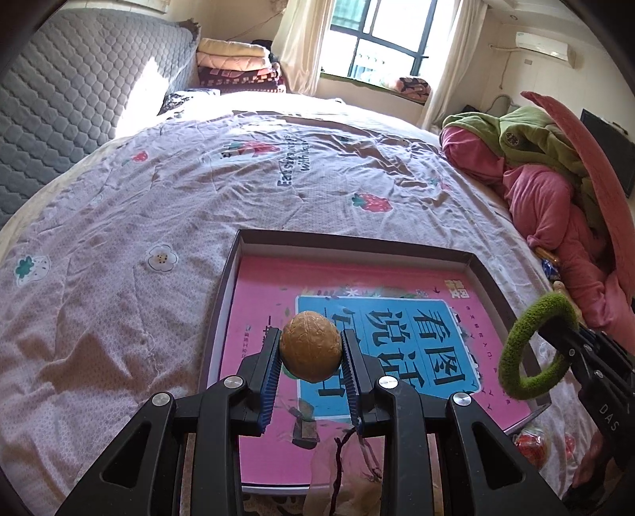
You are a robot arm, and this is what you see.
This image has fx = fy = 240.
<question>camera to the point at 138,292 distance pls
[cm] Answer in JSON.</question>
<answer>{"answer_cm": 18.3}</answer>
<question>Could you work out the distance between the point at 496,386 and the point at 278,446 (cm)? Answer in JSON.</question>
<answer>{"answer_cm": 20.8}</answer>
<question>Give the range difference of the point at 390,121 relative to the point at 278,446. [cm] Answer in JSON.</question>
<answer>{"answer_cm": 99.6}</answer>
<question>How far apart are the point at 169,279 and the point at 138,292 in real space, point to point (cm)? Answer in JSON.</question>
<answer>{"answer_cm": 3.4}</answer>
<question>Estimate depth: the point at 496,386. [cm] Answer in JSON.</question>
<answer>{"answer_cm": 17.2}</answer>
